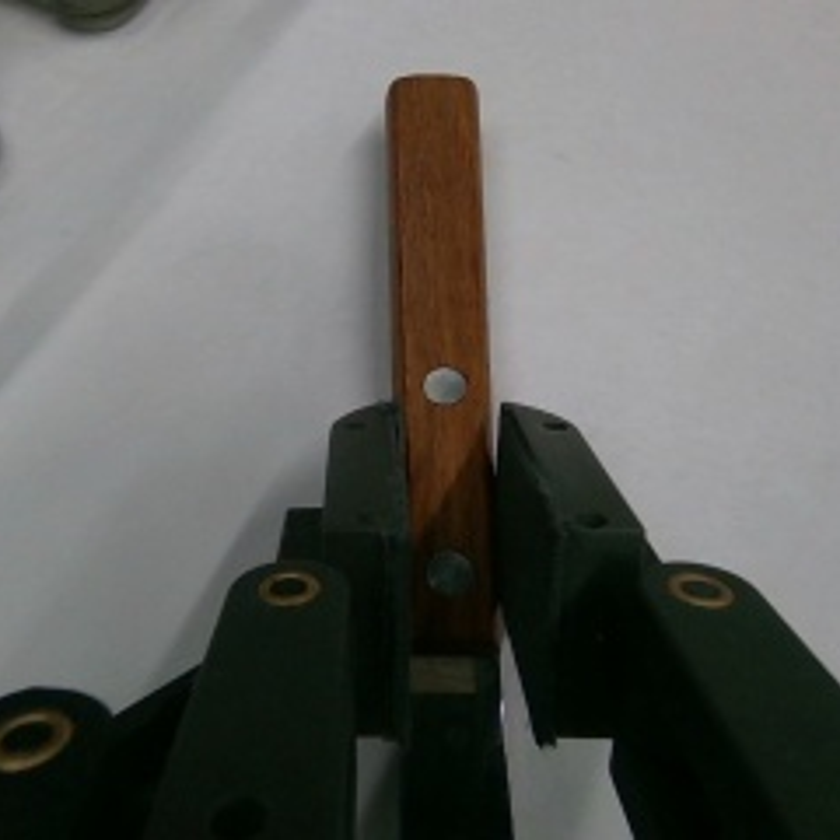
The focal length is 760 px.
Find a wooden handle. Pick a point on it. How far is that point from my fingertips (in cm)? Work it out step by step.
Where the fingertips would meet: pixel (446, 470), depth ≈ 11.4 cm
Wooden handle: pixel (439, 337), depth ≈ 9.9 cm
Ahead = object depth - fingertip depth = 9.9 - 11.4 = -1.5 cm
Right of the fingertips ≈ -0.2 cm
Down from the fingertips ≈ -1.8 cm
Straight-line distance = √(ahead² + right² + down²) = √((-1.5)² + (-0.2)² + (-1.8)²) = 2.4 cm
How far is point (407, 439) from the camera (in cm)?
9.5
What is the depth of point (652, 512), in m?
0.12
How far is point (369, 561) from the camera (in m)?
0.07
